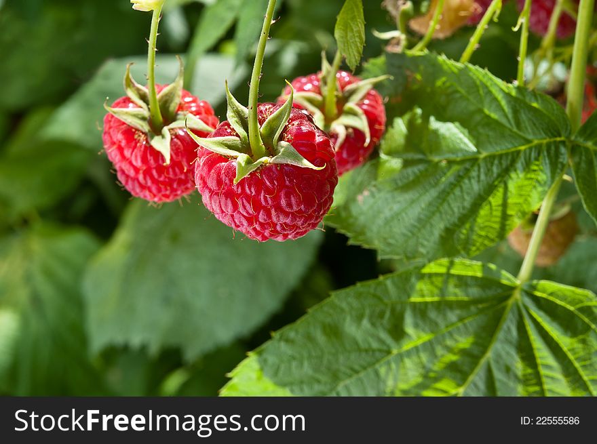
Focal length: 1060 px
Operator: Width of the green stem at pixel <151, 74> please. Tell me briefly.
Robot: I'd put it at 0.1 cm.
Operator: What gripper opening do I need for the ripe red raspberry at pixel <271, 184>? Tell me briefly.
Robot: The ripe red raspberry at pixel <271, 184>: about 2.0 cm.
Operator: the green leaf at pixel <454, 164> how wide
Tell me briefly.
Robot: Close to 3.5 cm.
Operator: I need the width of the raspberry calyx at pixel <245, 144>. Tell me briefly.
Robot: Somewhere near 2.0 cm.
